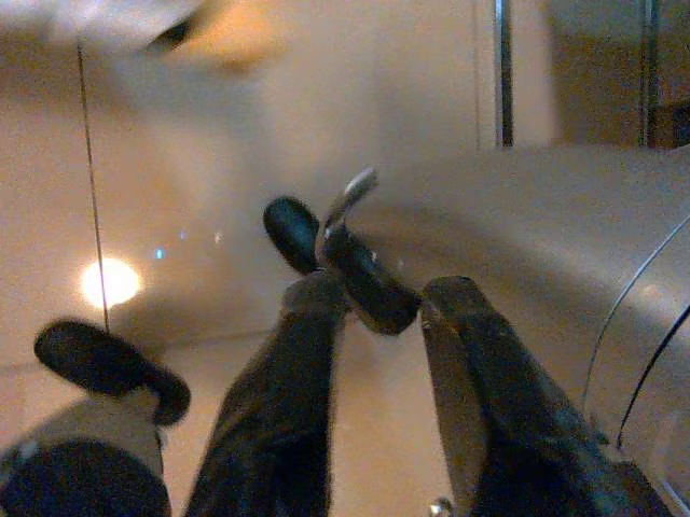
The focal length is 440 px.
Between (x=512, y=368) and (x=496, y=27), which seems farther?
(x=496, y=27)

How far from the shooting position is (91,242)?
543 mm

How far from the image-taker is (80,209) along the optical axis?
0.536 meters

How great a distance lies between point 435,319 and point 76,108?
586mm

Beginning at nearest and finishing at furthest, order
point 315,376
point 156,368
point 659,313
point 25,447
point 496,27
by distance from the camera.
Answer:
point 315,376 → point 659,313 → point 25,447 → point 156,368 → point 496,27

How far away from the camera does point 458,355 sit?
72 millimetres

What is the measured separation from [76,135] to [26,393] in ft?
1.049

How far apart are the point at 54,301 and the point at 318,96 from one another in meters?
0.426

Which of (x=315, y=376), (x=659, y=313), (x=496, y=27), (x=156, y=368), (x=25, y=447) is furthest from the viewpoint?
(x=496, y=27)

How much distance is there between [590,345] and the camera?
0.421ft

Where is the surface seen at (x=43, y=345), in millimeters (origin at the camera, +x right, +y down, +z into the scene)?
(-333, 94, 479)

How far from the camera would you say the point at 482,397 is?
0.064m

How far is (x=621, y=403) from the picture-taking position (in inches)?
4.88

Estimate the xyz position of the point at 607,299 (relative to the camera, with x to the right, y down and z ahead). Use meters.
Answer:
(0.074, 0.012, 0.126)

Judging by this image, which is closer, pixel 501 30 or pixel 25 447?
pixel 25 447

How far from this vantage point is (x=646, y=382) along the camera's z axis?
11.9 centimetres

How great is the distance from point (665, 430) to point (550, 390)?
0.078 meters

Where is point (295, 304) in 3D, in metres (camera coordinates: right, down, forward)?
(-0.010, 0.008, 0.082)

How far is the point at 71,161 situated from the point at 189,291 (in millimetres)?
210

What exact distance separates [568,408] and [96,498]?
0.261 meters

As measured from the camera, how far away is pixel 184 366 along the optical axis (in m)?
0.580

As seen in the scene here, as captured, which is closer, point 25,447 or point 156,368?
point 25,447

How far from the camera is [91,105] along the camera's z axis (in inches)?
20.74
